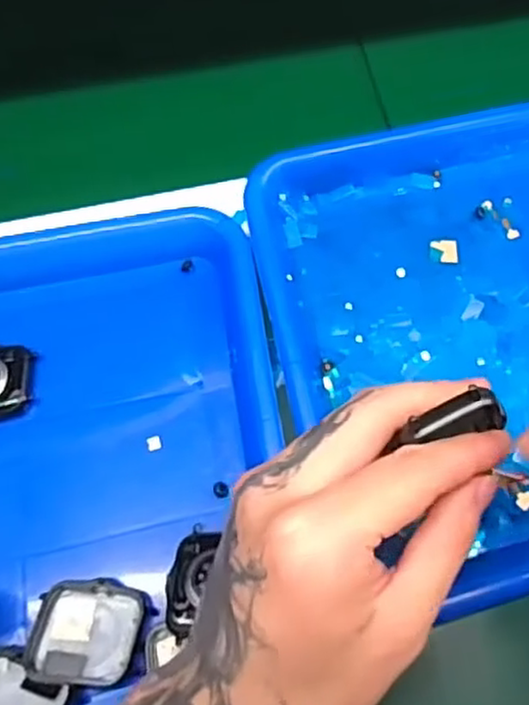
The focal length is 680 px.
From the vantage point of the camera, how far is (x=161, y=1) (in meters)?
0.98

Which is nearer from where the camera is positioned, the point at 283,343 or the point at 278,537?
the point at 278,537

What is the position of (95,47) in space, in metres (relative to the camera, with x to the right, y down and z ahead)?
(-0.296, -0.549, 1.210)

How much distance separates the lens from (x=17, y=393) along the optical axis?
14.35 inches

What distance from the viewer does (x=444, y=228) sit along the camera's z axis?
0.38 m

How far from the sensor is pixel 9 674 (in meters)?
0.33

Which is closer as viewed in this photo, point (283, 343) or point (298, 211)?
point (283, 343)

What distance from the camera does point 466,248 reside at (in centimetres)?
36.9

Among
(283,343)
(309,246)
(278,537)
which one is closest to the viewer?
(278,537)

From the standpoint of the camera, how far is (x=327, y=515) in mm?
199

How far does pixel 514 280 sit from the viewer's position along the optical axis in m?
0.36

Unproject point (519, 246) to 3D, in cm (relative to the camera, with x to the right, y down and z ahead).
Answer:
(14.8, -6.2, 36.9)

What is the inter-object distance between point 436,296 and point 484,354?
41 mm

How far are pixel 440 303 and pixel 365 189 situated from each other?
8.6cm

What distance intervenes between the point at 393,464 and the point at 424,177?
23.2 cm

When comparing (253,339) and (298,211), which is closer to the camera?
(253,339)

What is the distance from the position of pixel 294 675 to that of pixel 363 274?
0.22 m

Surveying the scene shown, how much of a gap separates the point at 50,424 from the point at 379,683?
0.22 m

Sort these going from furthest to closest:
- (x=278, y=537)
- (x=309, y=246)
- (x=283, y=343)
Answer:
(x=309, y=246) → (x=283, y=343) → (x=278, y=537)

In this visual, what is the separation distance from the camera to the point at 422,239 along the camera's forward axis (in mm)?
375

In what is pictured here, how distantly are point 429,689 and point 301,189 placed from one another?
26.4 centimetres

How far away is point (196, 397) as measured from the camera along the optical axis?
363mm

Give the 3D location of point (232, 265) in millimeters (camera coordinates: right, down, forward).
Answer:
(-15, -48, 362)
